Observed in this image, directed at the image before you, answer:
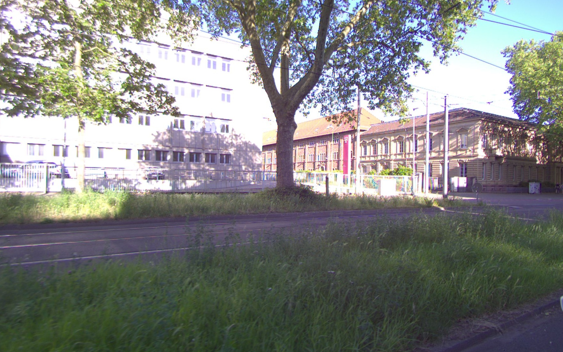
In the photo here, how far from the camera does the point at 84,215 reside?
896cm

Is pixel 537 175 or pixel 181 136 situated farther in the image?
pixel 537 175

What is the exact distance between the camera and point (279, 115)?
575 inches

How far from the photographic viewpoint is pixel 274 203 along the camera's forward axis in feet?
41.8

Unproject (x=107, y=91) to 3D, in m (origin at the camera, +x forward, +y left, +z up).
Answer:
(11.29, 6.43, 3.00)

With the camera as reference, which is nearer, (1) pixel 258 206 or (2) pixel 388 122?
(1) pixel 258 206

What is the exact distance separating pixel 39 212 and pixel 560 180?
75500 millimetres

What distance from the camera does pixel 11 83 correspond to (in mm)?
12942

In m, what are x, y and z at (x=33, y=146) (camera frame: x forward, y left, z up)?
(39.41, 32.11, 3.71)

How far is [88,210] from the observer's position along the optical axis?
9.43m

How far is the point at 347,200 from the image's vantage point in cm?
1441

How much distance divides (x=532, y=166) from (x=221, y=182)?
54.9 metres

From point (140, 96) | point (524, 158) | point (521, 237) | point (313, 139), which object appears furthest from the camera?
point (313, 139)

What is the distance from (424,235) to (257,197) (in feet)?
28.0

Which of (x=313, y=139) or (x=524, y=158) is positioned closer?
(x=524, y=158)

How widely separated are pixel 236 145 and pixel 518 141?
4607 centimetres

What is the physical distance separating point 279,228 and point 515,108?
47.7 metres

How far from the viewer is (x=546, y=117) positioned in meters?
40.9

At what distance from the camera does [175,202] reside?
11081 millimetres

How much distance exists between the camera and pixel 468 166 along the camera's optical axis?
145 feet

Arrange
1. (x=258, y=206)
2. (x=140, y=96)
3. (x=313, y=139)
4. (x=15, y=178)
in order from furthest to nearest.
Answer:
(x=313, y=139) → (x=15, y=178) → (x=140, y=96) → (x=258, y=206)

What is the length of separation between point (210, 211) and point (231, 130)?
38941 millimetres

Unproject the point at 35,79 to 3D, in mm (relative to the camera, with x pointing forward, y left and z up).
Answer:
(11343, 9176, 3444)
